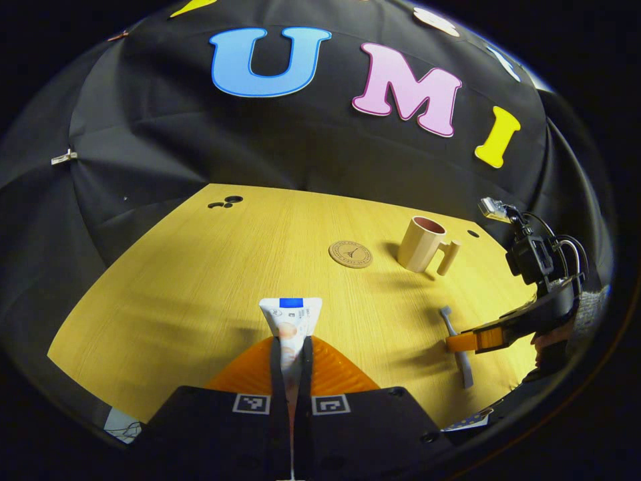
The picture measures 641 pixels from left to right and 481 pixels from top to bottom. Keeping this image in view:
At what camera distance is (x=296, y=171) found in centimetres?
63.0

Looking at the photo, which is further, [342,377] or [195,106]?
[195,106]

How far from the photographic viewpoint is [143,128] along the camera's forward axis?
391 millimetres

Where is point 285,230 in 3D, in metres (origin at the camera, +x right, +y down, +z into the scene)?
(-0.079, -0.027, 0.477)

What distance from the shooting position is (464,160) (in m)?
0.572

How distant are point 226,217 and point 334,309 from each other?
36.3cm

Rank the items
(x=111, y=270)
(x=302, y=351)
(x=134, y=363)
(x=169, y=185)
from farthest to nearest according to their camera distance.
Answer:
(x=169, y=185)
(x=111, y=270)
(x=134, y=363)
(x=302, y=351)

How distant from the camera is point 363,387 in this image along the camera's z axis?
7.5cm

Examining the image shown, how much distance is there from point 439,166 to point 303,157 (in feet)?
1.477

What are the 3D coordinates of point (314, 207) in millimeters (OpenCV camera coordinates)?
(-17, -109, 614)

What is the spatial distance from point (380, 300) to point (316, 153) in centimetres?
48.6

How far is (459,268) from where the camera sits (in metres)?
0.453

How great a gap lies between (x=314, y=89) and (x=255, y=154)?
28.3 cm

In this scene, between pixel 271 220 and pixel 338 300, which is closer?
pixel 338 300

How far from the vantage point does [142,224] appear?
553mm

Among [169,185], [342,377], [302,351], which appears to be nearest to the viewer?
[342,377]

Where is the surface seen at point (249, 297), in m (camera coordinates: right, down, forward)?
(-0.104, 0.096, 0.293)

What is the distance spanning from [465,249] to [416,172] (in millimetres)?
314

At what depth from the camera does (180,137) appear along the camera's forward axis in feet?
1.538

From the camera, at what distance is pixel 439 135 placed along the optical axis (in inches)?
20.77

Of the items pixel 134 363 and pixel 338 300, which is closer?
pixel 134 363

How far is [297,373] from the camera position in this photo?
102 millimetres

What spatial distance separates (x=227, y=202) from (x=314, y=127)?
0.348 metres
